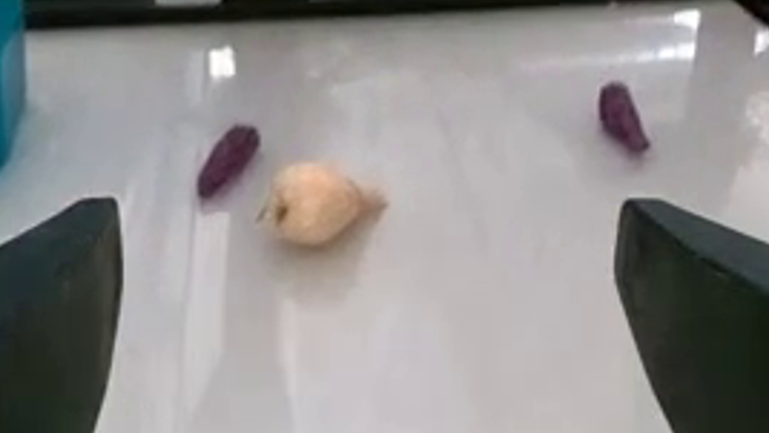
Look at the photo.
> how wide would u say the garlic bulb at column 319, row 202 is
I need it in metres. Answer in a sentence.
I'd put it at 0.042 metres.
